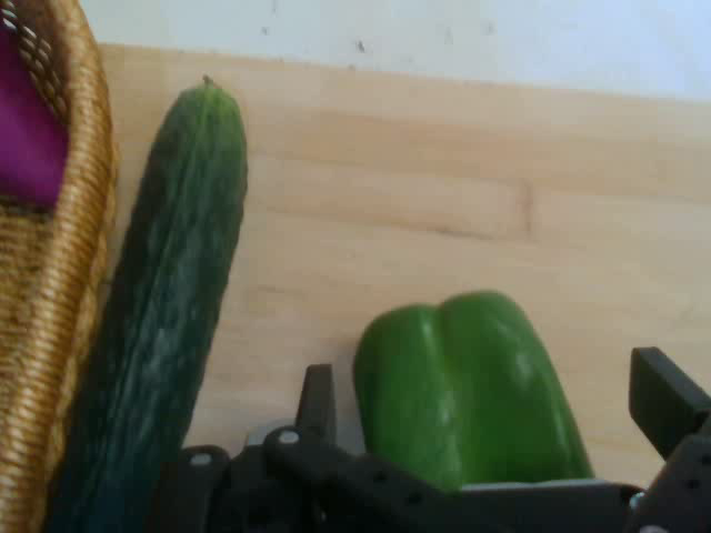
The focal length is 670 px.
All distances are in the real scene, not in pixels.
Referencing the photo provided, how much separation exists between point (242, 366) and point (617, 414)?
140 mm

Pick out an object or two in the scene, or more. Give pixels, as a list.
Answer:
- pepper [467,389]
- cucumber [168,322]

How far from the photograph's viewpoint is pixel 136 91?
0.291 metres

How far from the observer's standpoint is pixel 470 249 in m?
0.270

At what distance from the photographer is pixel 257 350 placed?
25.8cm

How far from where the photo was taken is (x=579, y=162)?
0.925 feet

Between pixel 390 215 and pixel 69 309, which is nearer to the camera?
pixel 69 309

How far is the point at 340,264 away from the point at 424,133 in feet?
0.226

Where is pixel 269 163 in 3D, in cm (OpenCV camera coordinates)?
(-3.6, -4.3, 28.2)

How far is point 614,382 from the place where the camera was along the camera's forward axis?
252 millimetres

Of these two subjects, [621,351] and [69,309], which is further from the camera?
[621,351]

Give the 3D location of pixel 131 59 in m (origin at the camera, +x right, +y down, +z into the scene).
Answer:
(-0.099, -0.091, 0.298)

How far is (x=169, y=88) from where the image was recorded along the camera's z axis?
0.960 feet

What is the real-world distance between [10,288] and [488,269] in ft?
0.609

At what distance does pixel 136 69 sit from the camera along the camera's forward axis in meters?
0.295

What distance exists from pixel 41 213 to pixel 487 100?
191 millimetres

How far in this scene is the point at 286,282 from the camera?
0.266 meters
